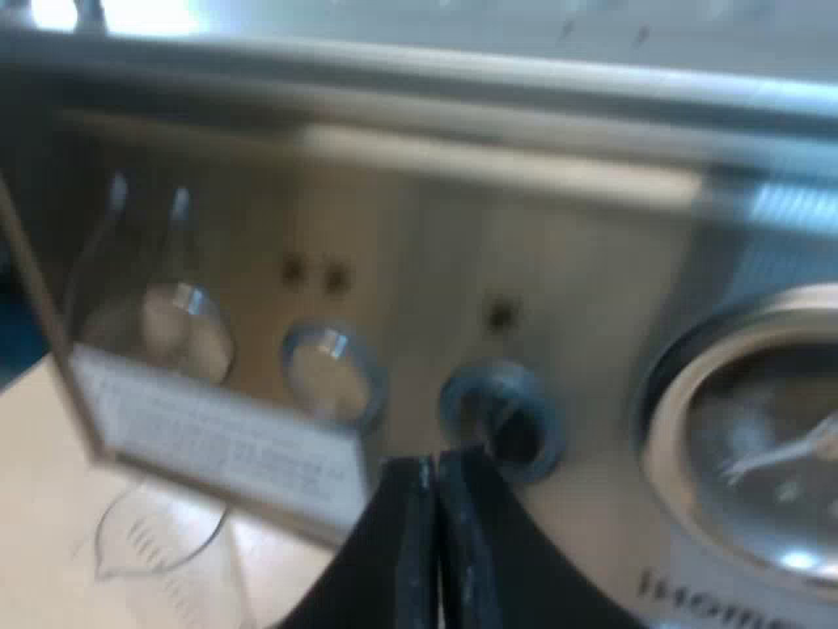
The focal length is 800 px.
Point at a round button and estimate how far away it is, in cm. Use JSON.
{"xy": [504, 406], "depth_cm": 11.8}
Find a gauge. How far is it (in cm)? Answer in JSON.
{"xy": [766, 446], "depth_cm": 10.5}
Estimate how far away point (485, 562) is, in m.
0.085
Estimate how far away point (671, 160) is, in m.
0.087
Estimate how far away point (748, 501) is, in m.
0.110
